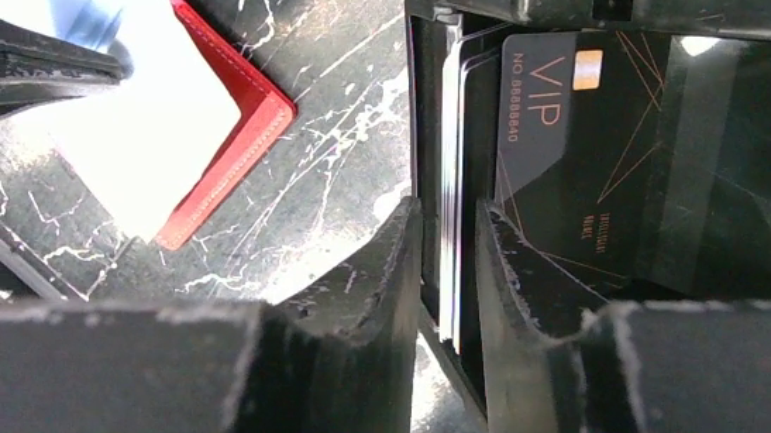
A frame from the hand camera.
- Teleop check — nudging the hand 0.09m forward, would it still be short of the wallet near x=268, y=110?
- no
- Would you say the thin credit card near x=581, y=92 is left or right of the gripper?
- Looks like right.
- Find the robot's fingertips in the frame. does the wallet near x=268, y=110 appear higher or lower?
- The wallet near x=268, y=110 is higher in the frame.
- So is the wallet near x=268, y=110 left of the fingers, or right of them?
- Left!
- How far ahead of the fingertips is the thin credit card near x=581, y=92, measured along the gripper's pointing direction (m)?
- That'd be 0.019m.
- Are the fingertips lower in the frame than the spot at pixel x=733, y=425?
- No.
